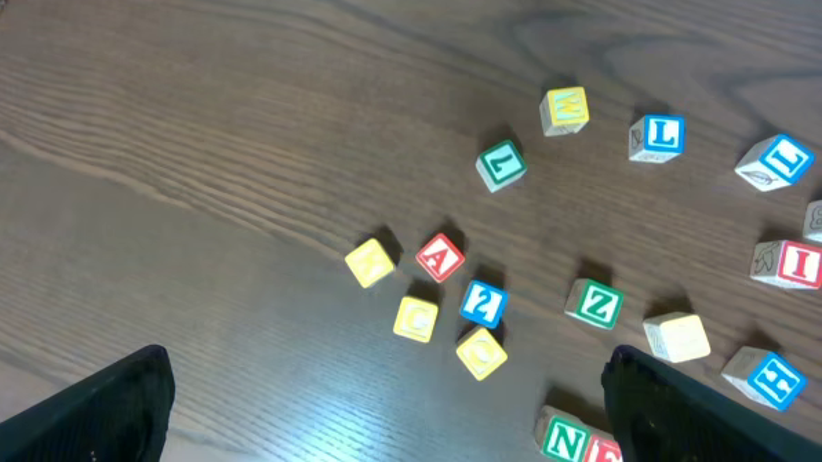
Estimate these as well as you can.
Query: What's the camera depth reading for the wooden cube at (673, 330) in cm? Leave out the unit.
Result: 33.4
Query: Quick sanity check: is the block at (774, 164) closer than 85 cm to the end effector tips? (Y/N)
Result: Y
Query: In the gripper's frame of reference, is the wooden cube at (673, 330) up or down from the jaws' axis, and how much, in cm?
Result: down: 15.3
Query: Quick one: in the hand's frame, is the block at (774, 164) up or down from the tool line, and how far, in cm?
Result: down: 4.4
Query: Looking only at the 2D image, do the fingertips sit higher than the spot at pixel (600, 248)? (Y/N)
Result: N
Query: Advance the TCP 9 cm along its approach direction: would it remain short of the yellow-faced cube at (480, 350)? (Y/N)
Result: Y
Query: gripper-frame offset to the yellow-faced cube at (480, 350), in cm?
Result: right: 7.5, down: 17.5, forward: 19.4
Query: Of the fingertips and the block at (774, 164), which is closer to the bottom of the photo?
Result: the fingertips
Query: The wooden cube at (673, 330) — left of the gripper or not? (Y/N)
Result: N
